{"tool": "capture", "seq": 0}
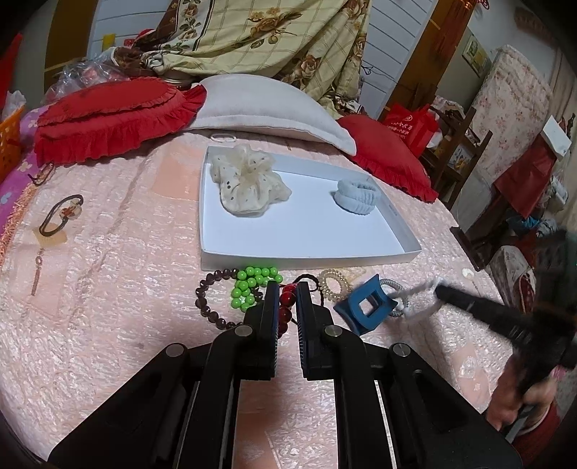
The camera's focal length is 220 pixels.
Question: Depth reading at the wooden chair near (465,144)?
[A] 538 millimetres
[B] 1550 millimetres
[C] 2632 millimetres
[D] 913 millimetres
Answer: D

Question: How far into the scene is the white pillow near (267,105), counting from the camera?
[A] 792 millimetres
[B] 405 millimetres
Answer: B

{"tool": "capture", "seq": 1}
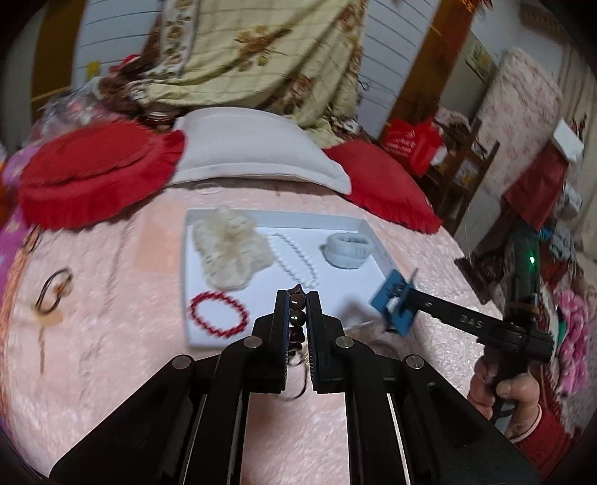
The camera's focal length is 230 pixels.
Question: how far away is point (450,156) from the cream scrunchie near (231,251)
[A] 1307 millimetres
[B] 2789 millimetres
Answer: A

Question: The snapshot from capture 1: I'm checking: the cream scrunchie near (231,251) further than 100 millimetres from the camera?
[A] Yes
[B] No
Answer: A

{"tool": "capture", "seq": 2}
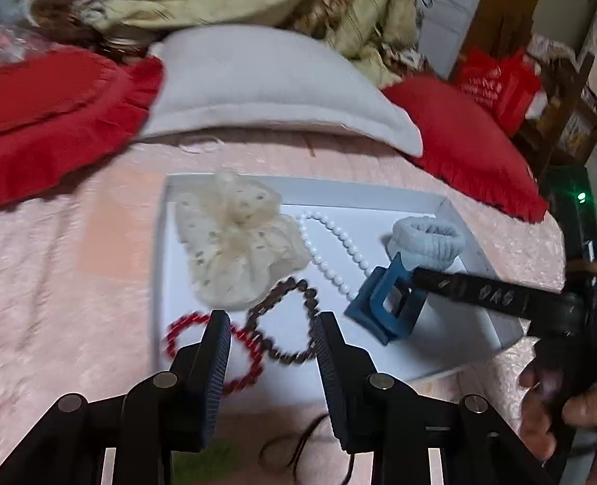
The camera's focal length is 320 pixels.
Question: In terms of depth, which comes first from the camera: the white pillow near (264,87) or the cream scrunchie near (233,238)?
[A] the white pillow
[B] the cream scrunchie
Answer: B

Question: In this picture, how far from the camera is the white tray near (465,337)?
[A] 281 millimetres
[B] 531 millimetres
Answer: A

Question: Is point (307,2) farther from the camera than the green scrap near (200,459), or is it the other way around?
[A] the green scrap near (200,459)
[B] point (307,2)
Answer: B

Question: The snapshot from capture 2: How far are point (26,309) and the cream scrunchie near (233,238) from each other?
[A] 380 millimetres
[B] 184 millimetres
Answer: B

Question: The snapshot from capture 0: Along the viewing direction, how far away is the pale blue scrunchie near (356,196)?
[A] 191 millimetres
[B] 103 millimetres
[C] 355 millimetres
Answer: C

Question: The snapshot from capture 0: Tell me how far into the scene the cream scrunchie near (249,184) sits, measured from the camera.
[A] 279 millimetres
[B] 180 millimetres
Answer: A

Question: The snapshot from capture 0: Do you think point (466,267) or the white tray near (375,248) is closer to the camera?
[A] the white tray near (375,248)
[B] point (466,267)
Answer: A

